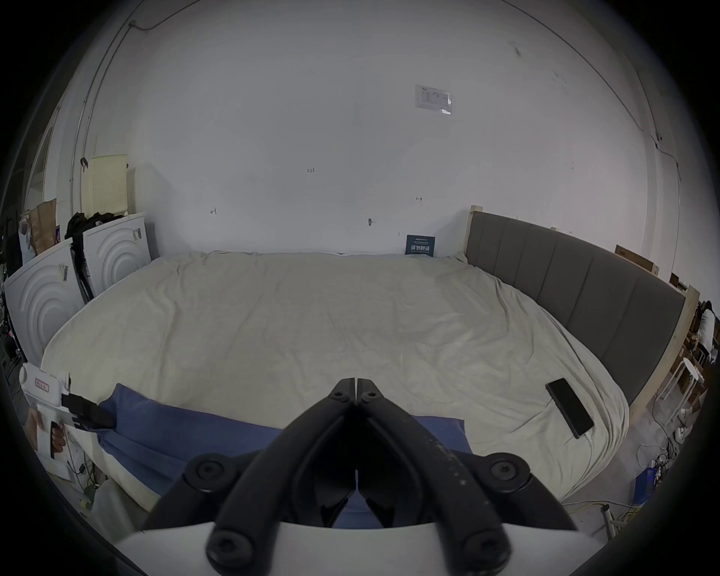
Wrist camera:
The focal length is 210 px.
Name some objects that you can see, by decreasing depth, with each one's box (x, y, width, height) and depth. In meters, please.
1. blue box: [405, 235, 30, 22], 1.213 m
2. beige bed sheet: [42, 252, 586, 247], 0.451 m

